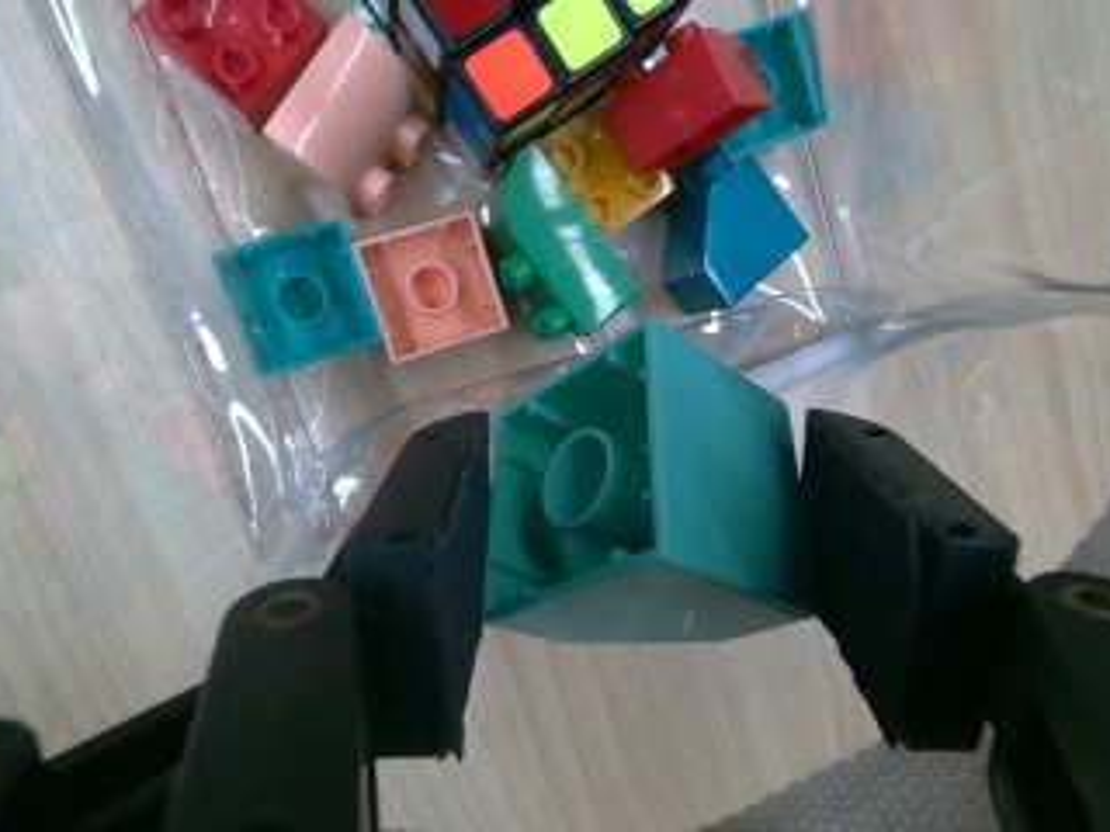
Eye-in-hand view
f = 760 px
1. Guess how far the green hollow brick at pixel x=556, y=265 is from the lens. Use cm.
roughly 18.9 centimetres
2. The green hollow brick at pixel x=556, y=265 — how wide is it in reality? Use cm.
roughly 2.7 centimetres
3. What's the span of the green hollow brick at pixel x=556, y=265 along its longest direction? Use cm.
roughly 4.4 centimetres
